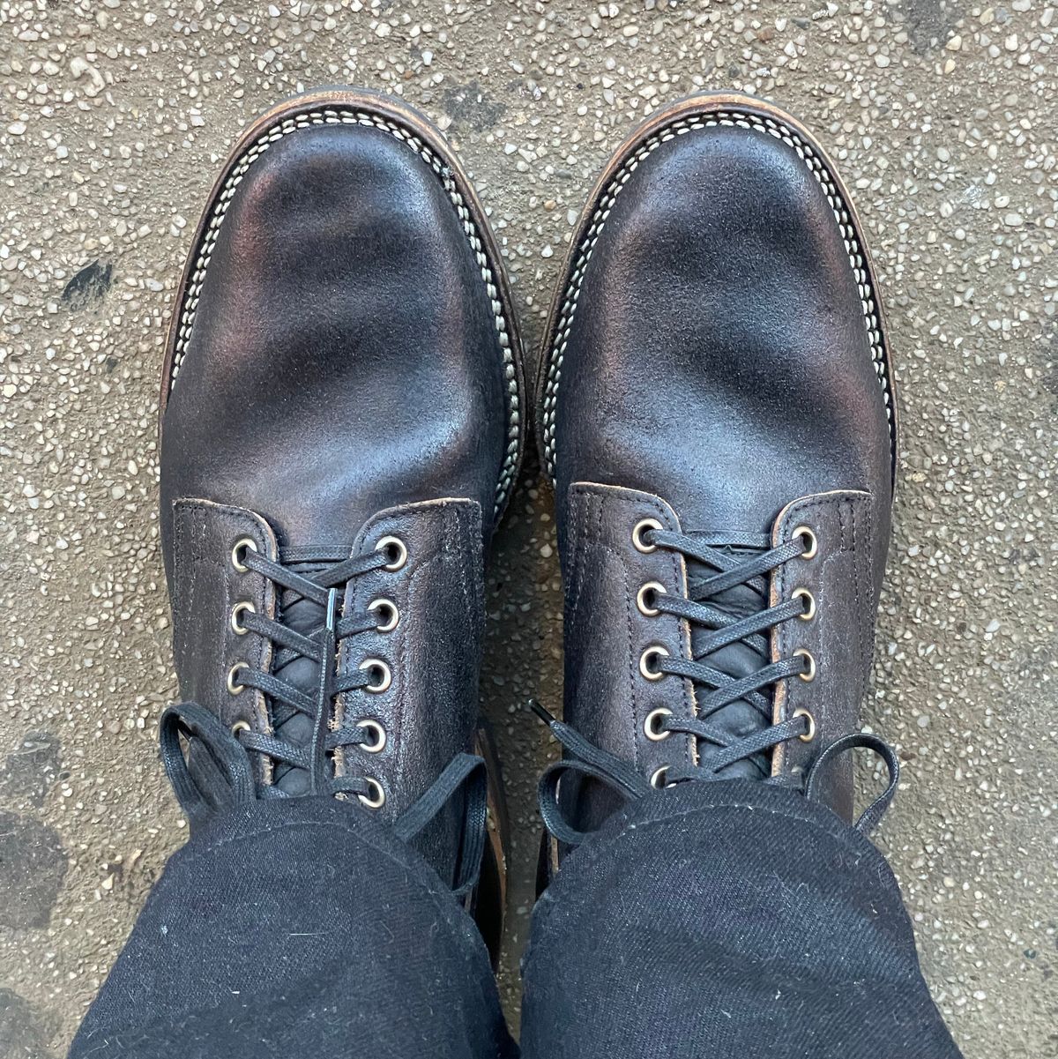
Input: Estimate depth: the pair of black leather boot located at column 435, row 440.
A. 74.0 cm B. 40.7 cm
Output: B
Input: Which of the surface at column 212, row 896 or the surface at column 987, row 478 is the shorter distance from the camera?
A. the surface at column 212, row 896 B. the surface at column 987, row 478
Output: A
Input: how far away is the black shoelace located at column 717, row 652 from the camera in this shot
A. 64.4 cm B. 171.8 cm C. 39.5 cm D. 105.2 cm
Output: C
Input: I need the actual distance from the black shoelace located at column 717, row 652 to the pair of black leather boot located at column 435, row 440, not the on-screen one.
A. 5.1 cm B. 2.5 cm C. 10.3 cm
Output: C
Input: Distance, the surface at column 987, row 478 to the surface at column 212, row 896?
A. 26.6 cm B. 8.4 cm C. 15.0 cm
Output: A
